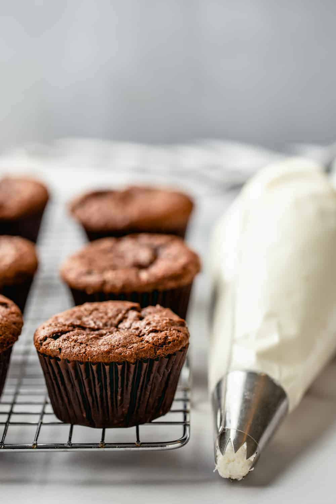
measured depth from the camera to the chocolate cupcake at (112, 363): 41 cm.
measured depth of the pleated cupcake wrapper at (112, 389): 41 cm.
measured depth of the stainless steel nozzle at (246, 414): 40 cm.
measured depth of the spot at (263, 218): 52 cm.
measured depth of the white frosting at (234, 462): 39 cm.
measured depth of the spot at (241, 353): 44 cm.
